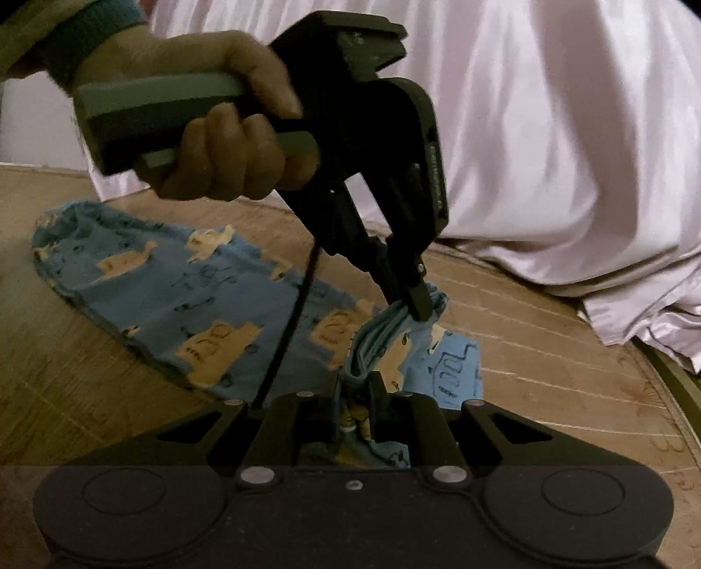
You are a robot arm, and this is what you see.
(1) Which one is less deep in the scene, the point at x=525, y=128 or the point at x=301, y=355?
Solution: Should be the point at x=301, y=355.
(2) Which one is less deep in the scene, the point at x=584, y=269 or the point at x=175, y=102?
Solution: Should be the point at x=175, y=102.
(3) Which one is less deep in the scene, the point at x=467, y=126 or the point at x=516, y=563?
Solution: Should be the point at x=516, y=563.
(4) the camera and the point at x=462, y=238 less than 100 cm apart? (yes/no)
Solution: Yes
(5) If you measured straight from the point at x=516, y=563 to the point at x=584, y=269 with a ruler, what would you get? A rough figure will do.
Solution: They're about 53 cm apart.
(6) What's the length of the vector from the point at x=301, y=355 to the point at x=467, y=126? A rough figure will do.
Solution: Roughly 46 cm.
